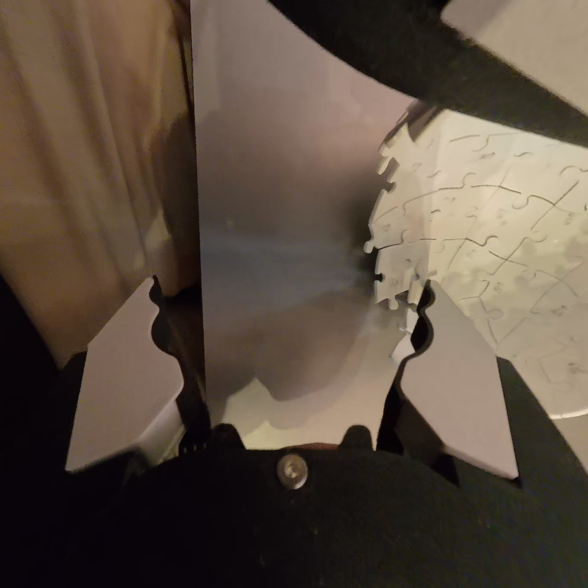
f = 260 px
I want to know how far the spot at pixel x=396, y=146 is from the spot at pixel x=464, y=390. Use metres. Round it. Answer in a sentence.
Going straight from the spot at pixel x=396, y=146 to the spot at pixel x=464, y=390 covers 0.08 metres.
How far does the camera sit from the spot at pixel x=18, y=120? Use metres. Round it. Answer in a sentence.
The photo places the spot at pixel x=18, y=120 at a depth of 0.11 metres.
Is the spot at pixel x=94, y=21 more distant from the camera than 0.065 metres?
Yep.
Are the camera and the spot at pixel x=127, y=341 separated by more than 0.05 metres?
Yep.
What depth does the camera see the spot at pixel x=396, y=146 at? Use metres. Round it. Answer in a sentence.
Measured from the camera, the spot at pixel x=396, y=146 is 0.09 metres away.
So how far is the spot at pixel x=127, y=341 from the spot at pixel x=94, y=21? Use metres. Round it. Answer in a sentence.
The distance of the spot at pixel x=127, y=341 from the spot at pixel x=94, y=21 is about 0.15 metres.
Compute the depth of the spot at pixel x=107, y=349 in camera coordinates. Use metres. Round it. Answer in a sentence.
In camera coordinates, the spot at pixel x=107, y=349 has a depth of 0.08 metres.
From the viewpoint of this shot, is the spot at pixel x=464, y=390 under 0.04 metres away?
Nope.
